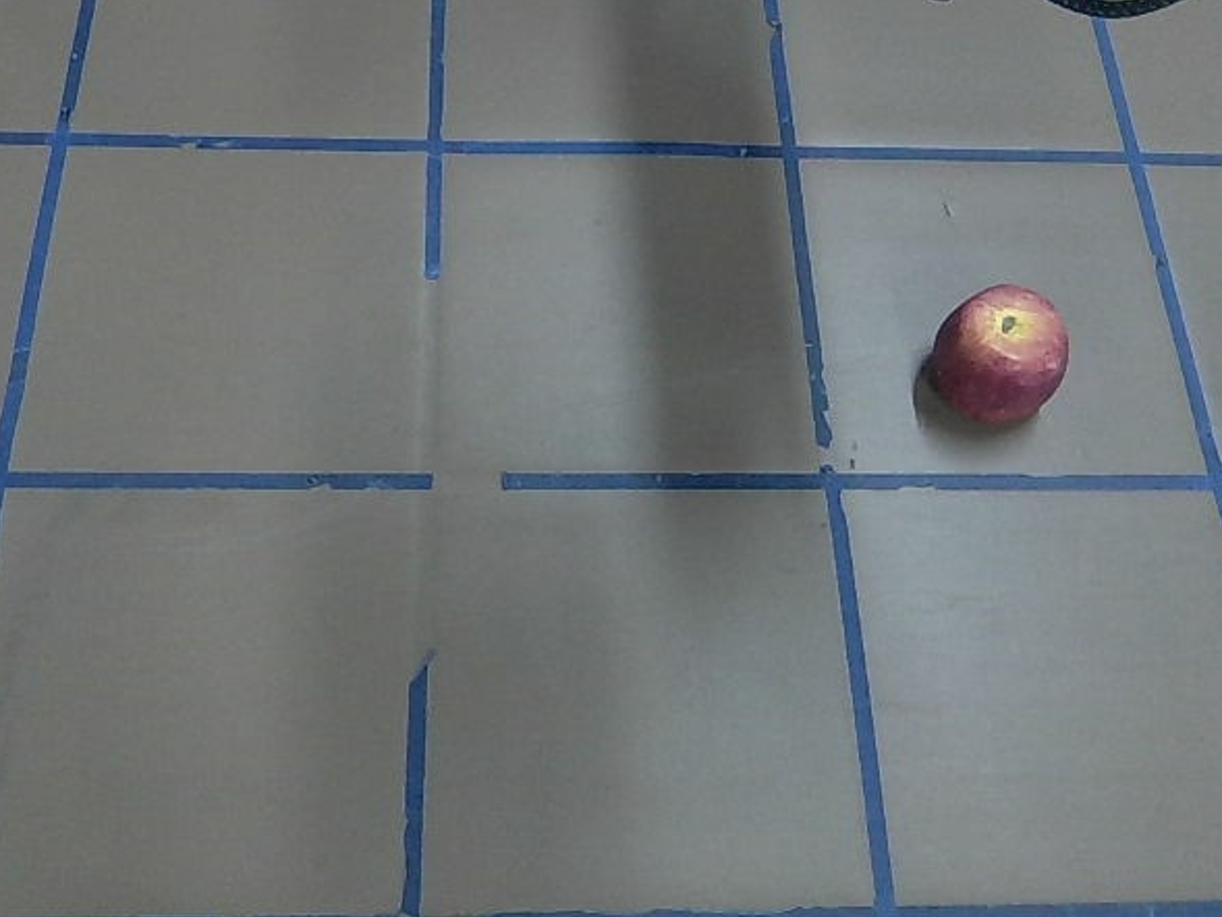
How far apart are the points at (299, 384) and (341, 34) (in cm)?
27.6
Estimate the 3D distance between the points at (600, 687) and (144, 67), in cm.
51.7
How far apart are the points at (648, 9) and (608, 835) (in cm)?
56.0
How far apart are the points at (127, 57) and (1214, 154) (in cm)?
75.1
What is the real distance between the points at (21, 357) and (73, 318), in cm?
3.8
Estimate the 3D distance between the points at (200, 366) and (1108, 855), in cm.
58.2
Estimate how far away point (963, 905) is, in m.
0.749
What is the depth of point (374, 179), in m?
0.954
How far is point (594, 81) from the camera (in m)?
1.001
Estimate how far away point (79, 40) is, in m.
0.997
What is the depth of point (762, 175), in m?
0.974
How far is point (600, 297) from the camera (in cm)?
91.8
